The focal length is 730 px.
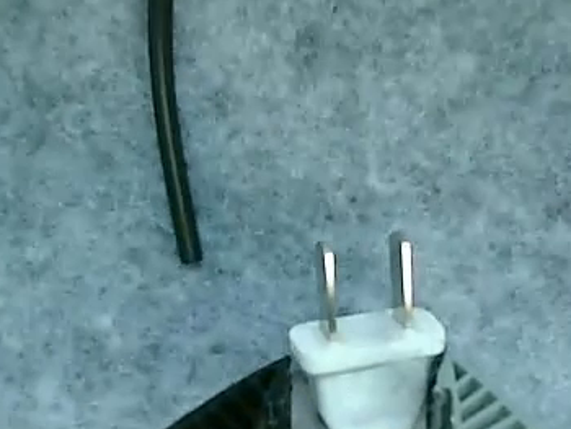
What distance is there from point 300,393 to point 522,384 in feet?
0.13

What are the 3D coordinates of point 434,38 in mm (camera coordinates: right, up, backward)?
(24, 28, -120)

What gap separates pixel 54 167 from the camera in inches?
4.92

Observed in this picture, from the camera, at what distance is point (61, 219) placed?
4.94 inches

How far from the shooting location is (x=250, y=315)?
0.409 ft

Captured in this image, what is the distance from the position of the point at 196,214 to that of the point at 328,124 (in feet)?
0.09

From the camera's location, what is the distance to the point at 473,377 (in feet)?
0.37

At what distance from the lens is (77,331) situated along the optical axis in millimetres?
127

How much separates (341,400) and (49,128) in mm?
65

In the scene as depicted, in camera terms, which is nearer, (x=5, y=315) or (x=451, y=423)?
(x=451, y=423)

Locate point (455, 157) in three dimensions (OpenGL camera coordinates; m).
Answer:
(0.028, 0.009, -0.121)

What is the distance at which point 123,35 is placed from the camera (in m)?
0.12

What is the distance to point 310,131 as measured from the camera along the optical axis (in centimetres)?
12.2

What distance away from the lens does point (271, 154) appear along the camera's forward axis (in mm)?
123

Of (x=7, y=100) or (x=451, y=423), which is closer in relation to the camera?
(x=451, y=423)

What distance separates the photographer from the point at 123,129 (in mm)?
124

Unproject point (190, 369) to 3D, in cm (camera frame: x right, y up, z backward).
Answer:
(-1.6, -2.7, -12.6)

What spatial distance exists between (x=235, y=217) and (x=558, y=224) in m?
0.05

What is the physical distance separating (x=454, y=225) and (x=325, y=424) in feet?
0.13

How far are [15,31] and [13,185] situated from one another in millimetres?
24

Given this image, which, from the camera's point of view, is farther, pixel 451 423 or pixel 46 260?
pixel 46 260
